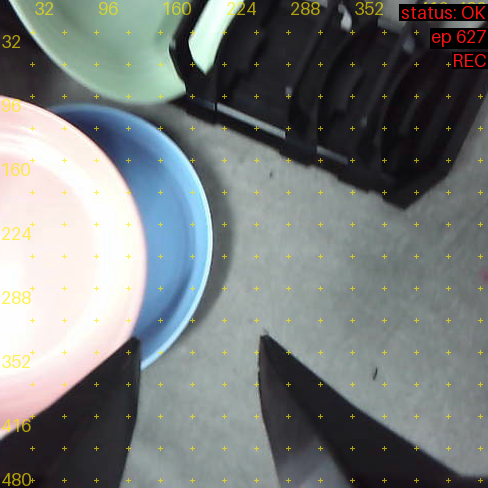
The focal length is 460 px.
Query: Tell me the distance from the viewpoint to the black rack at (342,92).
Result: 32.7 centimetres
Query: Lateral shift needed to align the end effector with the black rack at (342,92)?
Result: right 10.3 centimetres
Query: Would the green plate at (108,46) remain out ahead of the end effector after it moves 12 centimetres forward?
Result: yes
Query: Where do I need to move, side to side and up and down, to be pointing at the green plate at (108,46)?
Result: left 5.8 centimetres / up 8.3 centimetres
